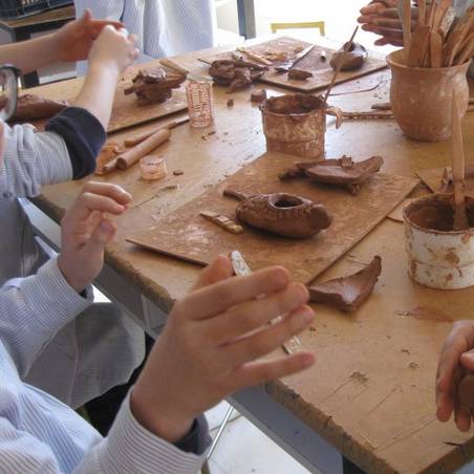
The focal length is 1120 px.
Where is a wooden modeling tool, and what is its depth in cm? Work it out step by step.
Position in the image: (457, 166)
Endpoints: (454, 92), (460, 230)
Size in pixels = √((460 − 454)² + (230 − 92)²) = 138 px
Actual size ≈ 14.3 cm
Distance from the camera = focal length × actual size / size in pixels = 1120 × 14.3 / 138 = 116.1 cm
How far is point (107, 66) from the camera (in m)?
1.471
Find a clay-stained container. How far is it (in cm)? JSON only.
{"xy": [448, 243], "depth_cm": 110.8}
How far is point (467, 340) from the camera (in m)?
0.984
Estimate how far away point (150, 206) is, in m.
1.297
